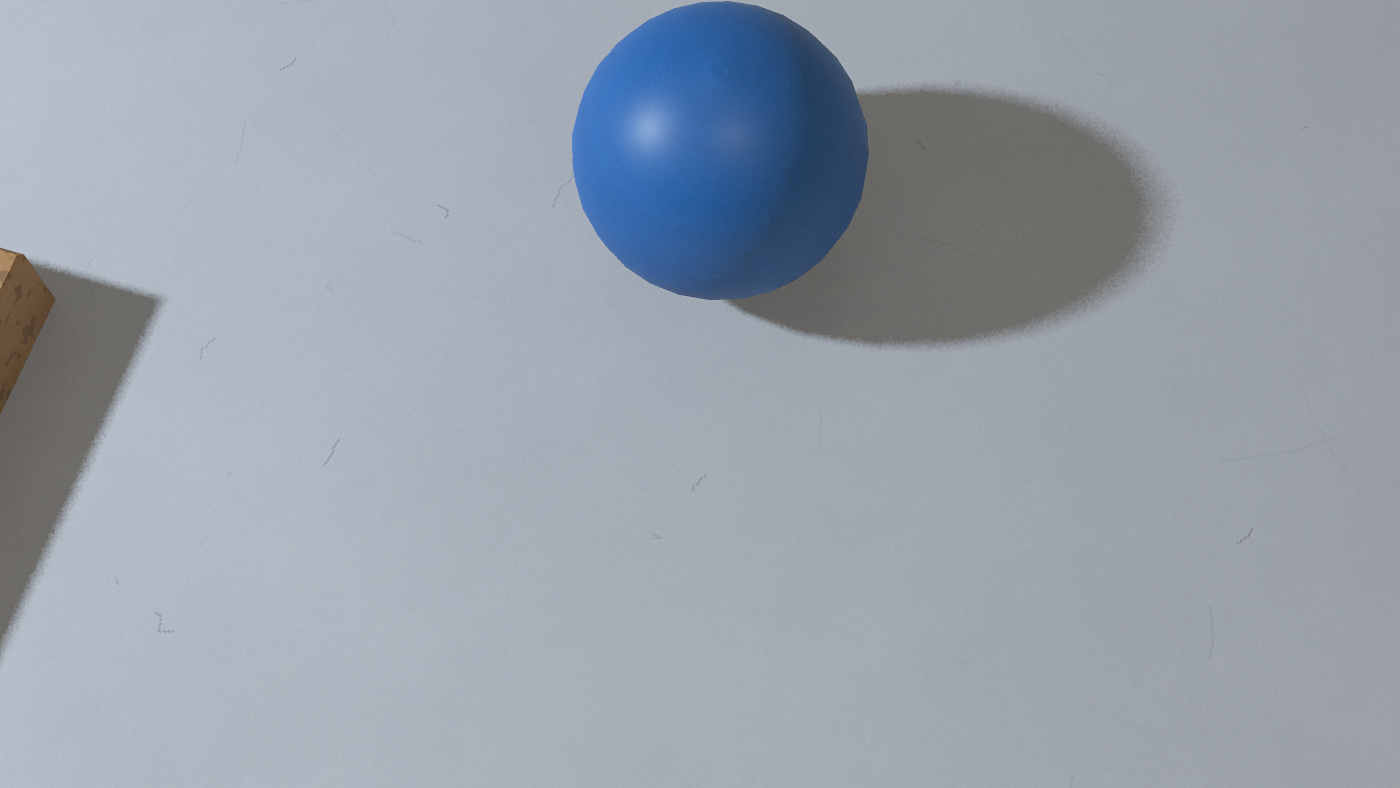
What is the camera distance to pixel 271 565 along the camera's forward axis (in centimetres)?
37.6

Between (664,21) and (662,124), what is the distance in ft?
0.079

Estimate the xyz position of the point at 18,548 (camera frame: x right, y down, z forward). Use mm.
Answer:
(-131, 30, 378)

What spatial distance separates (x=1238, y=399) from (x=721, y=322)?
4.06 inches

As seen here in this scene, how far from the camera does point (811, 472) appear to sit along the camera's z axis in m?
0.383

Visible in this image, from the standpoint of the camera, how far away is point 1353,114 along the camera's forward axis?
1.355ft

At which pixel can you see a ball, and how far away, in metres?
[720,150], 0.350 metres

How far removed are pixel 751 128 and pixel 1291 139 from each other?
12.9 centimetres

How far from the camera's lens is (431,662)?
36.9 cm

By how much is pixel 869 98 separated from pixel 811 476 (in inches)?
3.39

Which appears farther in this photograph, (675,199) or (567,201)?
(567,201)

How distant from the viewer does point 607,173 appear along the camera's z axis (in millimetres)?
360

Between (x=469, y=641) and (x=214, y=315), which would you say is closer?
(x=469, y=641)

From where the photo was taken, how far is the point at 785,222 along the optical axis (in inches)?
14.08

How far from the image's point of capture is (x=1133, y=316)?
395mm

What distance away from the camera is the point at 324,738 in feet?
1.192

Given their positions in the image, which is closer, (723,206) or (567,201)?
(723,206)

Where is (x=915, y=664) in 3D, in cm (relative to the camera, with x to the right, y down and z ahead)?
(4.0, 5.0, 36.8)
